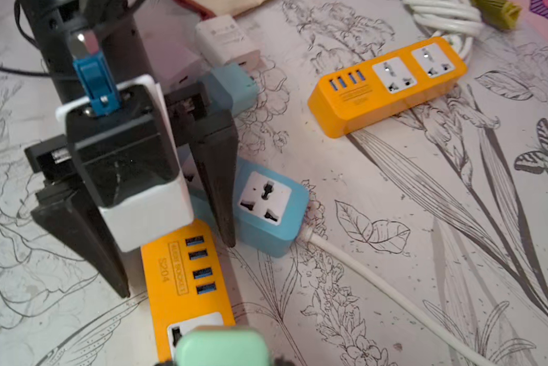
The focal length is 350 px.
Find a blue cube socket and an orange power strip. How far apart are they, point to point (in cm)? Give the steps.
Blue cube socket: pixel (268, 220), depth ≈ 25.7 cm
Orange power strip: pixel (393, 82), depth ≈ 34.0 cm
Difference in the image plane ≈ 17.5 cm
Depth difference = 34.0 − 25.7 = 8.3 cm
Total distance = √(difference in the image plane² + depth difference²) = √(17.5² + 8.3²) = 19.4 cm
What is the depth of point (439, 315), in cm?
26.8
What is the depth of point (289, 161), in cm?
32.5
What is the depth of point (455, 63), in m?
0.356
